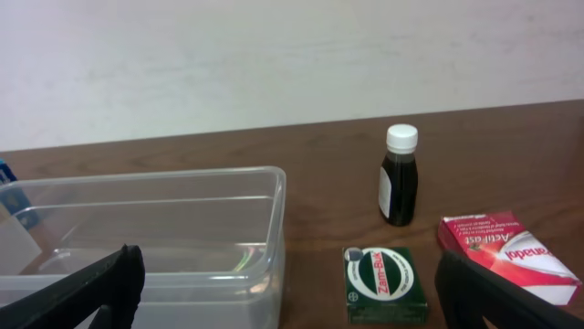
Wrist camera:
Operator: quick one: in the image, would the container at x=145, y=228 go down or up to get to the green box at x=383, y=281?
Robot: down
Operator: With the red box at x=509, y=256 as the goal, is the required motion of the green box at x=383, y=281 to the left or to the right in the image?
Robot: right
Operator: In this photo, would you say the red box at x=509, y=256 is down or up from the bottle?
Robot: down
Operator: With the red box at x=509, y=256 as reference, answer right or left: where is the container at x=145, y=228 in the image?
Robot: left
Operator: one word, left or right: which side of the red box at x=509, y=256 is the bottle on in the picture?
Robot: left
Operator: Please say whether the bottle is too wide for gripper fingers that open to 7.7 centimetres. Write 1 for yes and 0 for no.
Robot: 0
